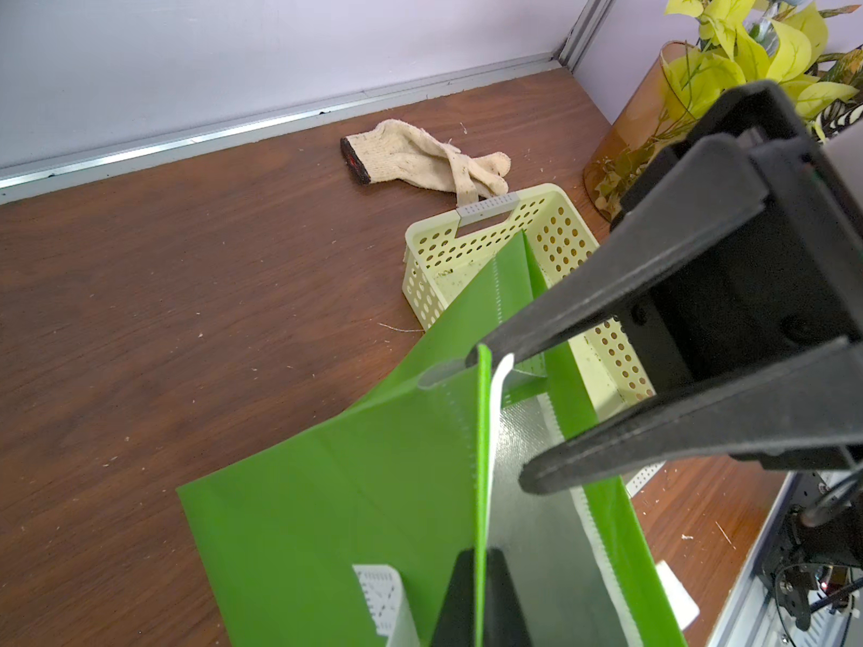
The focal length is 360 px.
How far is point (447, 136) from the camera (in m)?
0.511
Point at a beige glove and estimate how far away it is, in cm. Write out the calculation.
Pixel: (395, 151)
Opposite edges: (341, 142), (504, 180)
Span in pixels = √((504 - 341)² + (180 - 142)²) = 167 px
True span ≈ 20.6 cm
Distance from the camera = focal length · true span / span in pixels = 360 · 20.6 / 167 = 44.4 cm
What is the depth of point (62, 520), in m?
0.254
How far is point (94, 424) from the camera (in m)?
0.277
